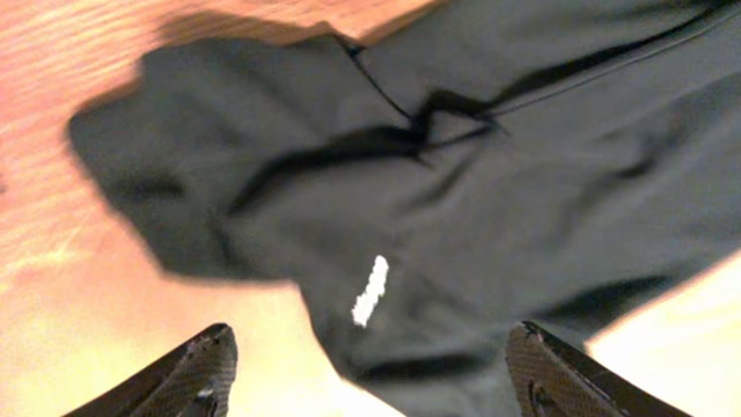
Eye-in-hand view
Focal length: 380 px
Query: Hey, can you tell whether the gripper is left or right of the black fabric seen at 503,151 in this picture?
Result: left
Query: Hey, if I nudge the gripper 10 cm forward, are the fingertips going to end up short of the small white label seen at 366,301?
Result: yes
Query: For reaching the small white label seen at 366,301, does the black fabric seen at 503,151 go up or down in the picture?
Result: down
Query: With the small white label seen at 366,301 as the goal, is the required motion of the black fabric seen at 503,151 to the left or to the right in the image?
Result: left
